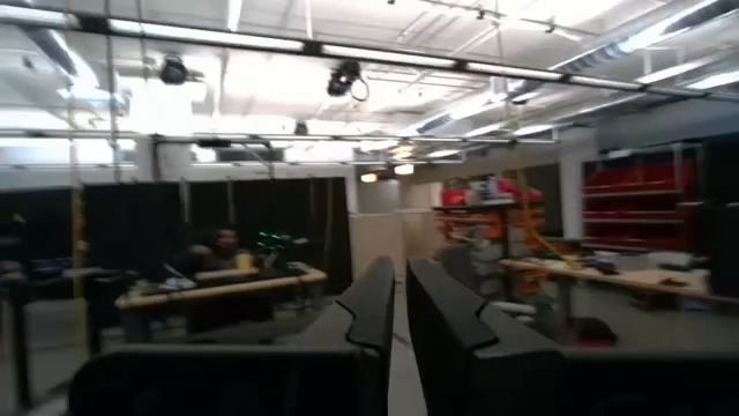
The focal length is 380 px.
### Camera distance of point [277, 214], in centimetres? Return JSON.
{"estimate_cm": 401.7}

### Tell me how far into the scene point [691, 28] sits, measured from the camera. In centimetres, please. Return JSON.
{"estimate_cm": 307.7}

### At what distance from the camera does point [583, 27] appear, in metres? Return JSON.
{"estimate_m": 3.219}

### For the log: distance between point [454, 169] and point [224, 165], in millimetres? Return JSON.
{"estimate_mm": 2964}

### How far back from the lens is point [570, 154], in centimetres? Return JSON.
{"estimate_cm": 468.5}

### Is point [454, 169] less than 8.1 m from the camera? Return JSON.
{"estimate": true}

